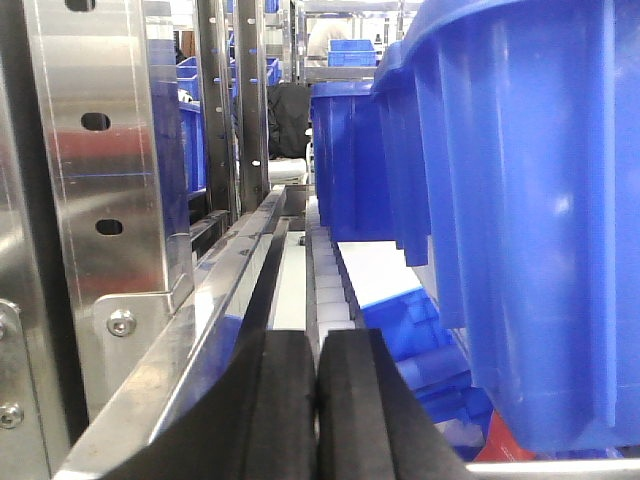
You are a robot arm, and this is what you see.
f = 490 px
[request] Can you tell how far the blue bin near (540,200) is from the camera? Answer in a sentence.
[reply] By my estimate, the blue bin near (540,200) is 16.9cm from the camera.
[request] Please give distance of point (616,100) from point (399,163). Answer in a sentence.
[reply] Point (399,163) lies at a distance from point (616,100) of about 20.1cm.
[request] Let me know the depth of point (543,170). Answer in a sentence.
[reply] From the viewpoint of this photo, point (543,170) is 16.6cm away.
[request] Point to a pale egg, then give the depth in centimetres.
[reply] I can't spot any pale egg.
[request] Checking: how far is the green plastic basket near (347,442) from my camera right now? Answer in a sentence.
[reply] This photo doesn't show any green plastic basket.
